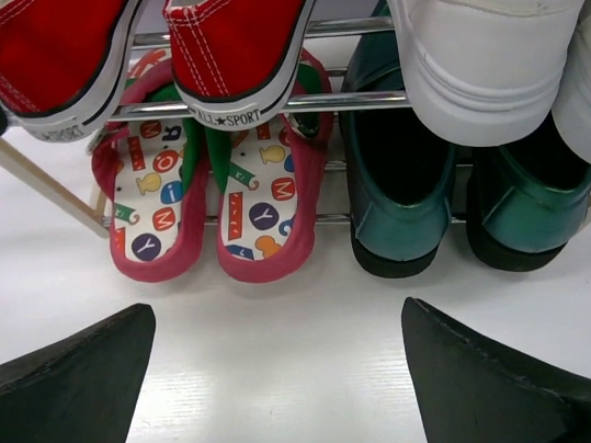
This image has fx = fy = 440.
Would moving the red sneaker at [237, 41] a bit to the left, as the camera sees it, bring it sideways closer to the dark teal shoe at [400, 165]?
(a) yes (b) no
(b)
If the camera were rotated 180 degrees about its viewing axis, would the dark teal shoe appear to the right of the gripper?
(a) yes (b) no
(b)
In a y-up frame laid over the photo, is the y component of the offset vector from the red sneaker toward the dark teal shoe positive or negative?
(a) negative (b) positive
(a)
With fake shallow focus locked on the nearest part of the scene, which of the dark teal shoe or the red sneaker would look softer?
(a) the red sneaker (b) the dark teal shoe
(b)
